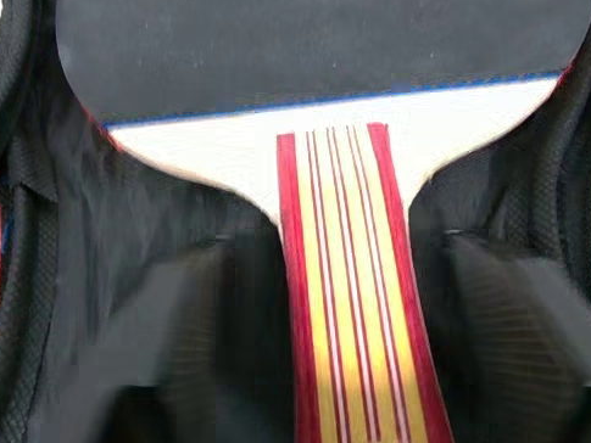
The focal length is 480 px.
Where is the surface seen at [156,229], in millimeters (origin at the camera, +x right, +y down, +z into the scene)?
(-33, 2, 114)

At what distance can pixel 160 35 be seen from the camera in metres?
0.128

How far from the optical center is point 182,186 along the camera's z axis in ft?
0.393

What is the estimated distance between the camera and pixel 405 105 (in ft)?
0.381

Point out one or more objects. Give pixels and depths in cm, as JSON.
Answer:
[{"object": "table tennis paddle", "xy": [323, 15], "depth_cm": 12.7}]

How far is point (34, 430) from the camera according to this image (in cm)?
9.6

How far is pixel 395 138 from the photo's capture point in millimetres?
111

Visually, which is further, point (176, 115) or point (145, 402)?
point (176, 115)

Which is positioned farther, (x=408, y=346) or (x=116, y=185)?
(x=116, y=185)

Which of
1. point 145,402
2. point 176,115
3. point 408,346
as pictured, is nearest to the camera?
point 145,402

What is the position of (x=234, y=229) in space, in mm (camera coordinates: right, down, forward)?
(-14, 2, 112)

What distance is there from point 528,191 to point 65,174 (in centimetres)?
11.4

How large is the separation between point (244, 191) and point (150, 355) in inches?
2.01

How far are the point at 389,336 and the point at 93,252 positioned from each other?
7.1cm

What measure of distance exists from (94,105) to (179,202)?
0.034 meters

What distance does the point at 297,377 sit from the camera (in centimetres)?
8.7

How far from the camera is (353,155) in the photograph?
0.109 metres

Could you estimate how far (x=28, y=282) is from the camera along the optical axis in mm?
106
